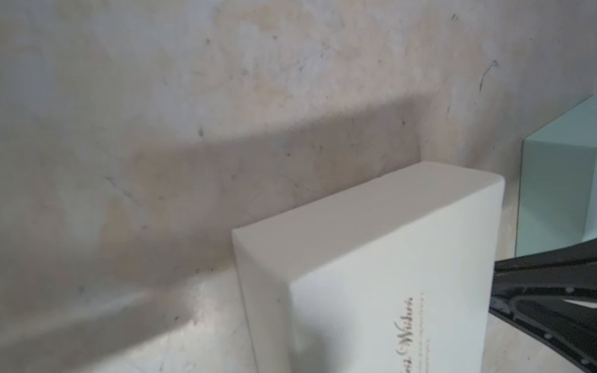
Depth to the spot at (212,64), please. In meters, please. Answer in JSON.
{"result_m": 0.10}
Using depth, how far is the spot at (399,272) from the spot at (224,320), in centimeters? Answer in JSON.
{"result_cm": 6}
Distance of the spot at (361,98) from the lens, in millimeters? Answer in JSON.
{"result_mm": 127}
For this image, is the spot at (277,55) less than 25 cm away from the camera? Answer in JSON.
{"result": true}
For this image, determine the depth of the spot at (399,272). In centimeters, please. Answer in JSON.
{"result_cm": 10}
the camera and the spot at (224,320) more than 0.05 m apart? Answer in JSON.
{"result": true}
